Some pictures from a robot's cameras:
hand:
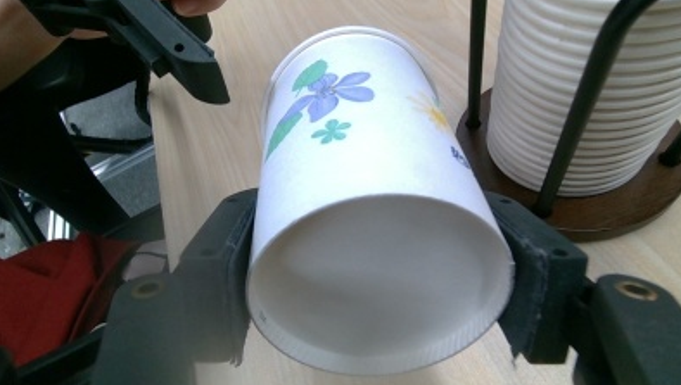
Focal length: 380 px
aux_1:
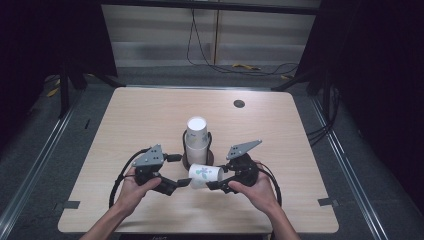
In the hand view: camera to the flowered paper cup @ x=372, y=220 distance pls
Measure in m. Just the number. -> 0.057
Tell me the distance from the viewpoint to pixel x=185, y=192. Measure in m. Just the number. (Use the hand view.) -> 0.263
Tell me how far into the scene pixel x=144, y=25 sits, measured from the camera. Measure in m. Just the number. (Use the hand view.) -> 0.109
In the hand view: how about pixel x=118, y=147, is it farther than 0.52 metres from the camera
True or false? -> true
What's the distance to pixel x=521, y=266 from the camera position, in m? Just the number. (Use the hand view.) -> 0.069
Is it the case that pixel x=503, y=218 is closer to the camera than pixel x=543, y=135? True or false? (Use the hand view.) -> true
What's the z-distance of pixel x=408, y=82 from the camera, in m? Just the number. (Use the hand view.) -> 0.087
